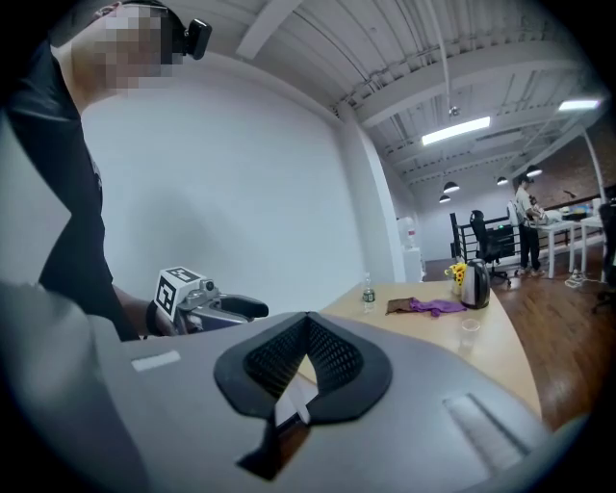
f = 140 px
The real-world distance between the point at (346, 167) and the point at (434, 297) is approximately 152.0 centimeters.
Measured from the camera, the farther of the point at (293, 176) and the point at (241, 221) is the point at (293, 176).
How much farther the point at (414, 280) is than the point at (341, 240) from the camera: 54.3 centimeters.
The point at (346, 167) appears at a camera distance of 154.7 centimeters.
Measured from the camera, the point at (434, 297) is 67.2 centimeters away.
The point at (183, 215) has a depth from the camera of 50.3 centimeters.
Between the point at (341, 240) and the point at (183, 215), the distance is 109.6 centimeters.
